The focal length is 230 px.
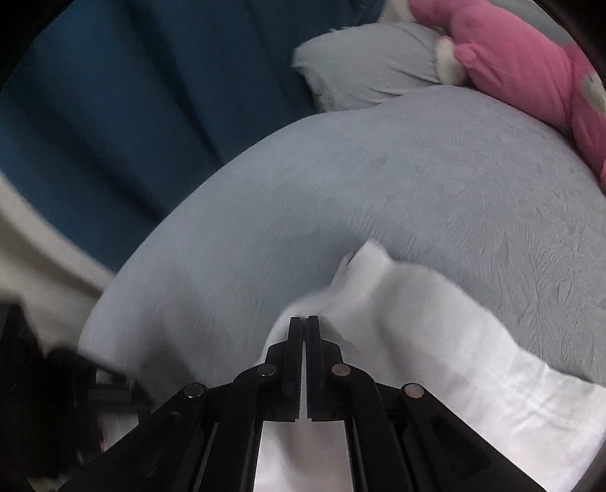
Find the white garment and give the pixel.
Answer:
[436,341]

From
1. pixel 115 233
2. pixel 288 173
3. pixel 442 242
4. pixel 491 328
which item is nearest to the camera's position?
pixel 491 328

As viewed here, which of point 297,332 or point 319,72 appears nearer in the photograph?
point 297,332

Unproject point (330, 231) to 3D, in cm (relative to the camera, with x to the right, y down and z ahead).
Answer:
(2.2, -2.3, 18.1)

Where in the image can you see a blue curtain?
(114, 114)

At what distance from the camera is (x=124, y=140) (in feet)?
0.766

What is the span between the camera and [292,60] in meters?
0.290

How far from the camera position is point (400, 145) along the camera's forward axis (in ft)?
0.731

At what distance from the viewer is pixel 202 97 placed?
0.257 meters

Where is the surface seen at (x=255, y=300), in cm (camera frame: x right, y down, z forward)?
(-3.5, 2.8, 16.5)

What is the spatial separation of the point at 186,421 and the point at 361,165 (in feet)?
0.782

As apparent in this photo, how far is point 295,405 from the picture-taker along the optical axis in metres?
0.068

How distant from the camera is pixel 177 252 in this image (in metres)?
0.217

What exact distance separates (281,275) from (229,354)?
0.068 metres

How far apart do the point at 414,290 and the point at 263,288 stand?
104 mm

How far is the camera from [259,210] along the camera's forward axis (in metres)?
0.215

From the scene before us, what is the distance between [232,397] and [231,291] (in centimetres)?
12.0

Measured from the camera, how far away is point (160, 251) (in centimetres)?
22.9

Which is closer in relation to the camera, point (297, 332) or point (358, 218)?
point (297, 332)
